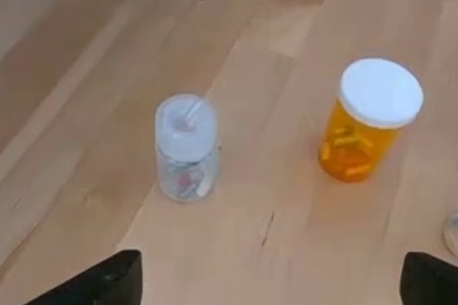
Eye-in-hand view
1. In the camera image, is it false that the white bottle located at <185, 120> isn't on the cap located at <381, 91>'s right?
no
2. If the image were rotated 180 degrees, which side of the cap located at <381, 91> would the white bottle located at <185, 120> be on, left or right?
right
